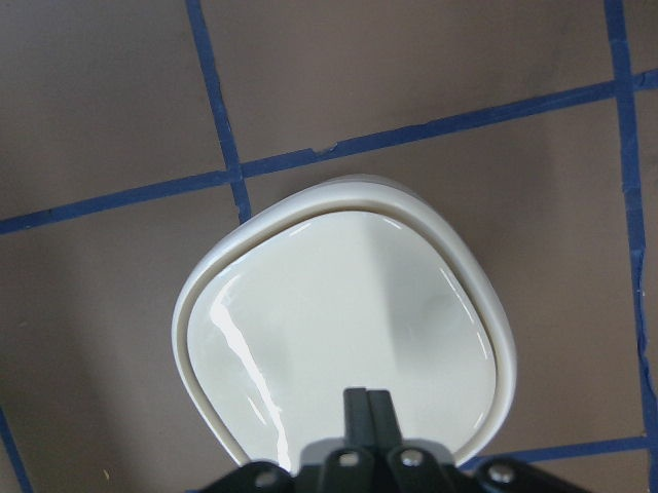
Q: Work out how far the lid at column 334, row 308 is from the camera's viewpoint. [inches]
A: The depth is 7 in.
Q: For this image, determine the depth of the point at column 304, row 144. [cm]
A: Estimated at 31 cm.
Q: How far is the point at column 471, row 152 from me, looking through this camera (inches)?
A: Estimated at 12 in.
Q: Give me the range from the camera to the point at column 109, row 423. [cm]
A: 37 cm from the camera.
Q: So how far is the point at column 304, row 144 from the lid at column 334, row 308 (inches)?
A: That's roughly 6 in.
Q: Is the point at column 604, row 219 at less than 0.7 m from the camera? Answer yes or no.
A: Yes.
